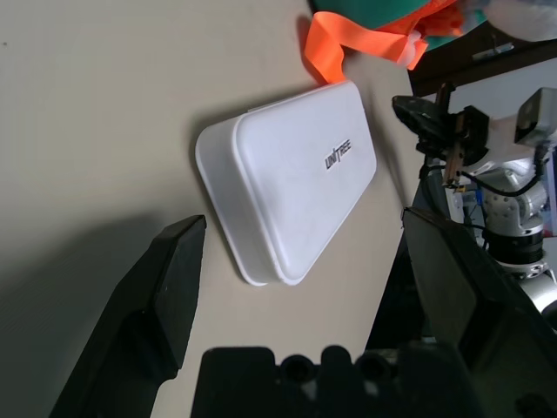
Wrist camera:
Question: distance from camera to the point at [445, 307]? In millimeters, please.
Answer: The point at [445, 307] sits about 90 millimeters away.

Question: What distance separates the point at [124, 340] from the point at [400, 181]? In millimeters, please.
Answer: Around 528 millimeters.

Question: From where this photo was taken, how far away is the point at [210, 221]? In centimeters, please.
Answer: 16.5 centimeters, roughly.

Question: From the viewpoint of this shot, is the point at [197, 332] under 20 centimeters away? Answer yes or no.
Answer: yes

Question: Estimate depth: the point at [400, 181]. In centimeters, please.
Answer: Its depth is about 54.4 centimeters.

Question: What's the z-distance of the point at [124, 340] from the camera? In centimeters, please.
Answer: The camera is 7.3 centimeters from the point at [124, 340].

